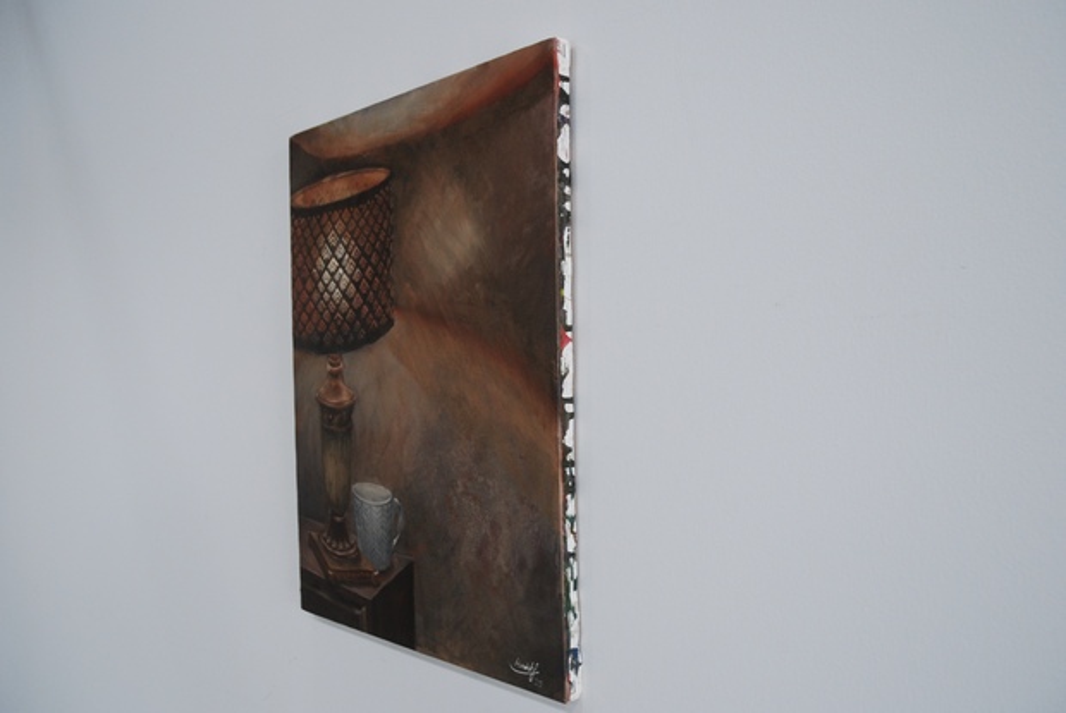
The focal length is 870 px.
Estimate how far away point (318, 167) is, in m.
1.034
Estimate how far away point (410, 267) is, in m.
0.925
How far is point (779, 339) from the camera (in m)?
0.716
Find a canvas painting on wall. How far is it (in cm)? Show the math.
Location: (441, 370)
Edge pixels: (441, 81), (446, 658)
Size in the image = √((446 − 441)² + (658 − 81)²) = 577 px
Physical size ≈ 60.0 cm
Depth = focal length × physical size / size in the image = 870 × 60.0 / 577 = 90.5 cm
